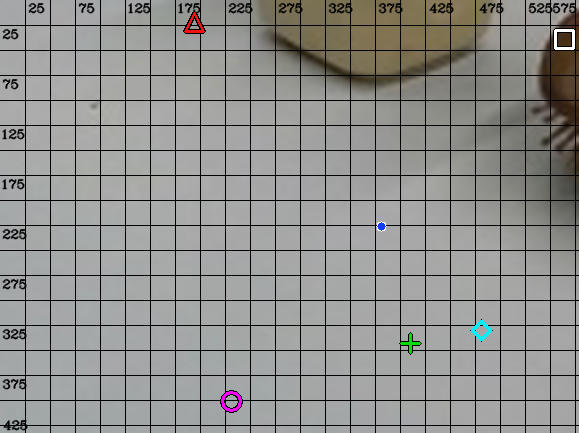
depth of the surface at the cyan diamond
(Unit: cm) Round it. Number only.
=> 25
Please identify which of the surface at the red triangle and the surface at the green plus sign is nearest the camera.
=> surface at the green plus sign
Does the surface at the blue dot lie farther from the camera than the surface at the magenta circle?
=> yes
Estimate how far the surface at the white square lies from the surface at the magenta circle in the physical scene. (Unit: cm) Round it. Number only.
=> 16
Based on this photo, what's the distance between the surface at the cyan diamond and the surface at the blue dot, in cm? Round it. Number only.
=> 5
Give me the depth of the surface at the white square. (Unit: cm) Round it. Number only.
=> 29
